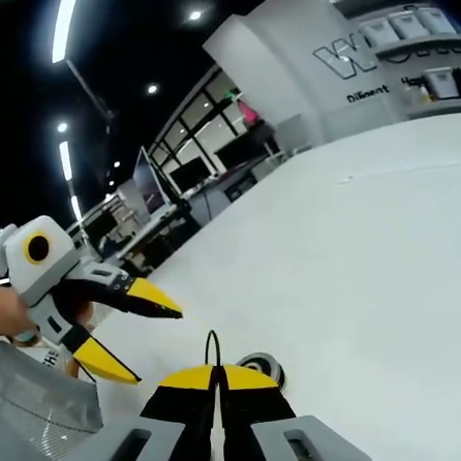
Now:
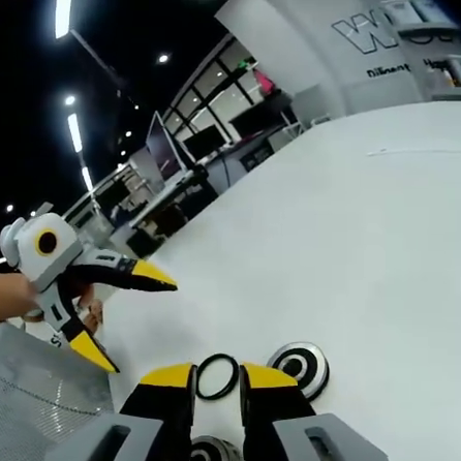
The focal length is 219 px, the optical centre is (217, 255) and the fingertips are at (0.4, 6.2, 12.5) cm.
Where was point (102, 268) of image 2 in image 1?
[97, 285]
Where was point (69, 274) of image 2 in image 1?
[63, 288]
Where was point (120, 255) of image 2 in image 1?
[118, 271]
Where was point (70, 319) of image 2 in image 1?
[72, 328]
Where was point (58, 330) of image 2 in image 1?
[57, 343]
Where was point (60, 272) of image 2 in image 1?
[53, 284]
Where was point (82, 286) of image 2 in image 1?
[77, 303]
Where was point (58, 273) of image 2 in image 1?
[51, 285]
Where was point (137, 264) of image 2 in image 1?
[135, 282]
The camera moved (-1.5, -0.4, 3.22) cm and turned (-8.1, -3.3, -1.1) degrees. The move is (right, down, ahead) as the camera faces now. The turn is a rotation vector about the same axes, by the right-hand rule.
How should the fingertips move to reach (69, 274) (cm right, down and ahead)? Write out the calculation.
Match in image 1: (63, 288)
Lens distortion: too large to triangulate
Depth ≈ 20.9 cm
Right of the camera ≈ -16.9 cm
Down from the camera ≈ 2.2 cm
From the fingertips = (right, down, depth) - fingertips = (-16.9, 2.2, 20.9) - (0.4, 6.2, 12.5) = (-17.3, -4.0, 8.4) cm
Would closing now pinch that exact spot? no
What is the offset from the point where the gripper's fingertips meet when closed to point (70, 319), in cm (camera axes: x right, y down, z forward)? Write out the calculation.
Match in image 1: (72, 328)
Lens distortion: too large to triangulate
Depth ≈ 16.0 cm
Right of the camera ≈ -13.3 cm
Down from the camera ≈ 5.8 cm
From the fingertips = (right, down, depth) - fingertips = (-13.3, 5.8, 16.0) - (0.4, 6.2, 12.5) = (-13.7, -0.4, 3.5) cm
Would closing now pinch that exact spot? no
